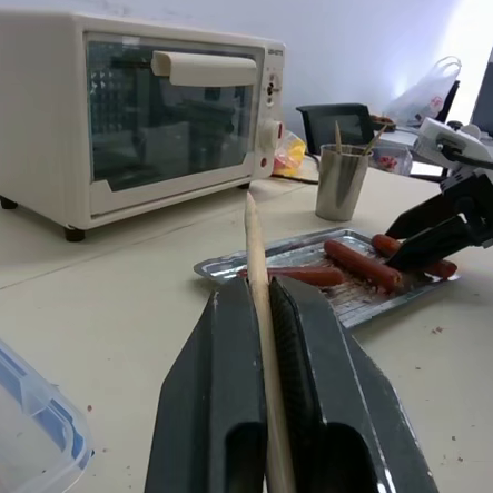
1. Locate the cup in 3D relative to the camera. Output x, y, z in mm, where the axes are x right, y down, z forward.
(138, -112, 536)
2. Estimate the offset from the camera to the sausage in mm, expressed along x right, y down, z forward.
(111, -2, 390)
